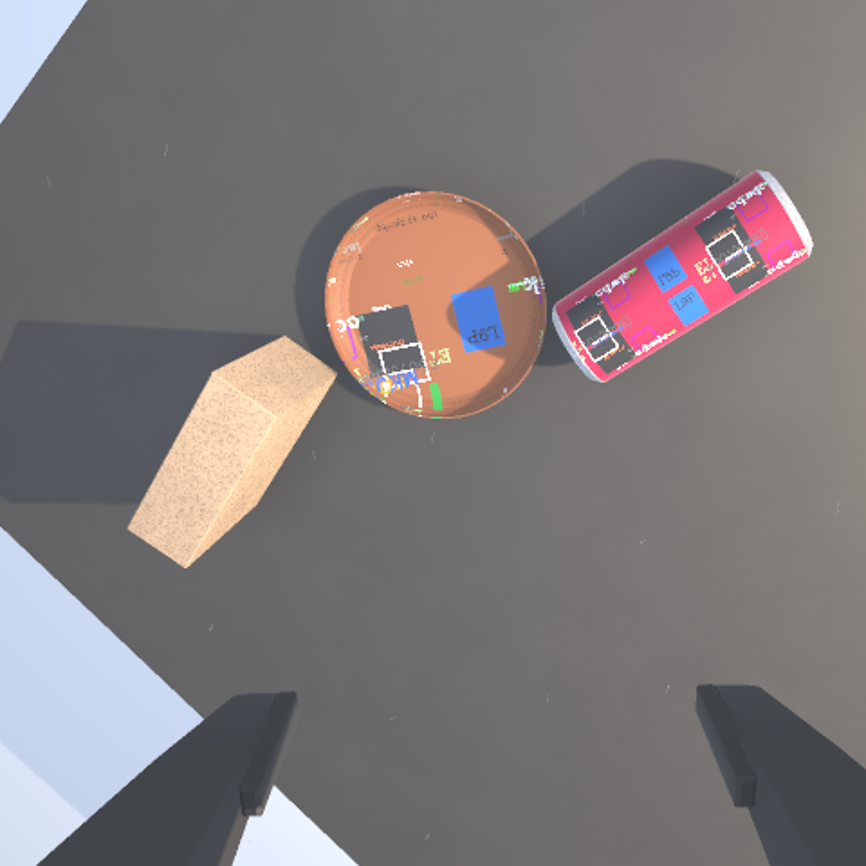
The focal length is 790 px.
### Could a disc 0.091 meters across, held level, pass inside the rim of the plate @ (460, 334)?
Yes

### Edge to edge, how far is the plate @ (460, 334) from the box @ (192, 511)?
Around 0.013 meters

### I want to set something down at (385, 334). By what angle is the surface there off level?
Around 0°

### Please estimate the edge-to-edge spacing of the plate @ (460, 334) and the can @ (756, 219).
Around 0.006 meters

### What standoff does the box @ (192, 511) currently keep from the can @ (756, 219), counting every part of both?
Around 0.148 meters

